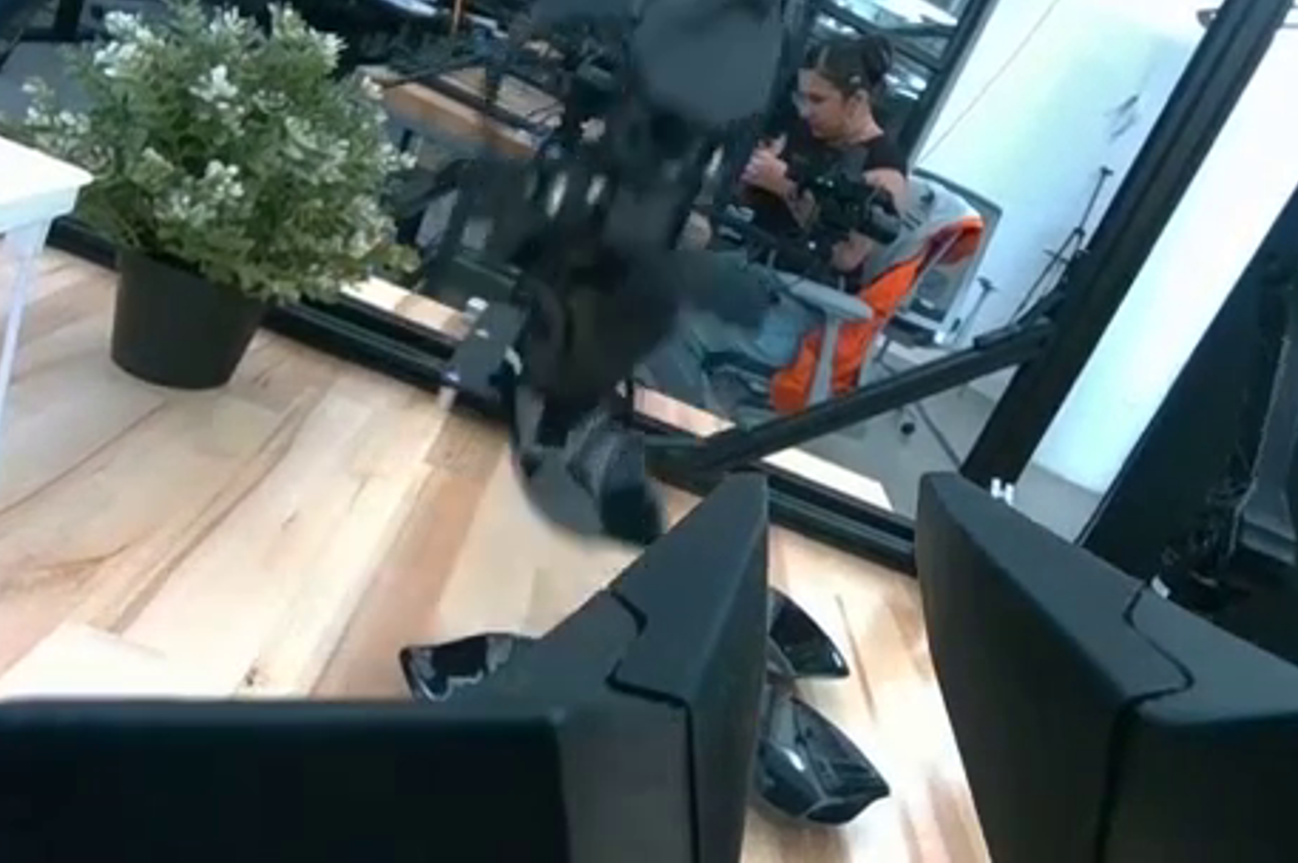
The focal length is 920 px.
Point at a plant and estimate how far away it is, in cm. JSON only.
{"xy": [237, 154], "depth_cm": 46.4}
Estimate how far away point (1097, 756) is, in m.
0.062
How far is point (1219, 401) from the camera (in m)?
2.410
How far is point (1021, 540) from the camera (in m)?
0.085
